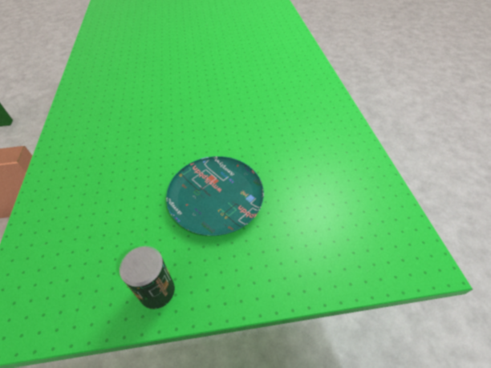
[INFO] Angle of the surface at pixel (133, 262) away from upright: 90°
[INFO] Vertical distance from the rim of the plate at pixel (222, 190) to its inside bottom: 0.6 inches
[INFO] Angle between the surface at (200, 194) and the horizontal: 0°
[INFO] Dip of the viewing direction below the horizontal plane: 52°
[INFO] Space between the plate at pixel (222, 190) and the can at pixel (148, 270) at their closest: 3.7 inches
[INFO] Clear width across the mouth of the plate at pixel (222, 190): 8.4 inches
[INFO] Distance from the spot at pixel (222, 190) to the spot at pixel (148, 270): 11.2 inches
